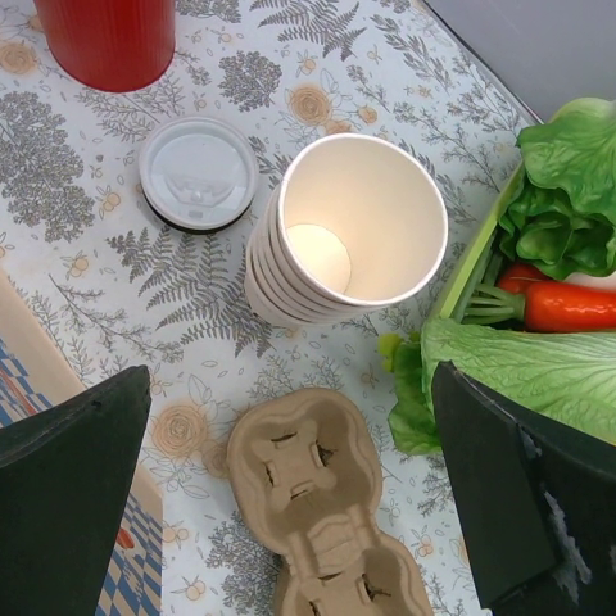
A curtain drawn sideways across the camera's view hides the cardboard cup carrier sooner than the loose white lid. Was it drawn from the right or left?
right
From the camera's view, which side of the cardboard cup carrier should you push, right or left, to slide it away from the loose white lid?
left
In top-left-origin pixel coordinates, would checking whether the y of the loose white lid is below the y of the cardboard cup carrier numerically return true?
yes
